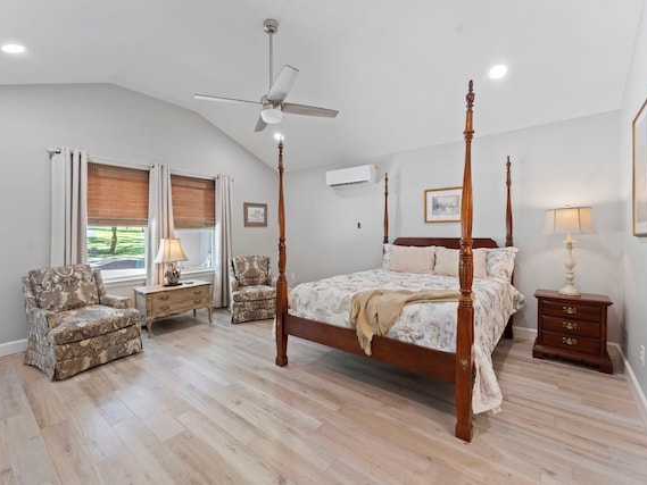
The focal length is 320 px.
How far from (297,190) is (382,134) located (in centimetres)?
217

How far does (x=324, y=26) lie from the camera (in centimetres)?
296

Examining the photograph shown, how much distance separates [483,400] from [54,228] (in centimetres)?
461

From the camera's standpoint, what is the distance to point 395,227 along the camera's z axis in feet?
16.1

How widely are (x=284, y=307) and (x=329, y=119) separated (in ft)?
9.30

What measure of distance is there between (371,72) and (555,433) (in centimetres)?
360

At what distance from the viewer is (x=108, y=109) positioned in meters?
4.07

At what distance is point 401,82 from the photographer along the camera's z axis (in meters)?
3.61

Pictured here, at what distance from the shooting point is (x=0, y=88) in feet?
10.8

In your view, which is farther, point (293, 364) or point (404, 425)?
point (293, 364)

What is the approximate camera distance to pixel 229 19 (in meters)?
2.95

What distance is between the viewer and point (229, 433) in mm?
2064

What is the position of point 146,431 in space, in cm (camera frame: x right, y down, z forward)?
(-118, 126, 208)

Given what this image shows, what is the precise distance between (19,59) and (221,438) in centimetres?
367

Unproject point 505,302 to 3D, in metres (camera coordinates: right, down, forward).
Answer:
(1.83, 0.61, 3.23)

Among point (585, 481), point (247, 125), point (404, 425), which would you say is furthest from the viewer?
point (247, 125)

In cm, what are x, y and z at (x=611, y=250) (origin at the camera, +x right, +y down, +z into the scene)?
(303, 8, 340)

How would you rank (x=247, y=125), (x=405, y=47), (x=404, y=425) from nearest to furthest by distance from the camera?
(x=404, y=425), (x=405, y=47), (x=247, y=125)

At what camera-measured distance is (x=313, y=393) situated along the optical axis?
257 cm

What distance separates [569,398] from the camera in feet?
8.21

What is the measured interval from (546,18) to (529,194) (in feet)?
6.18

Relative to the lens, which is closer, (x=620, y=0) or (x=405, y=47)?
(x=620, y=0)

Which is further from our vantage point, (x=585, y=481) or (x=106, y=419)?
(x=106, y=419)
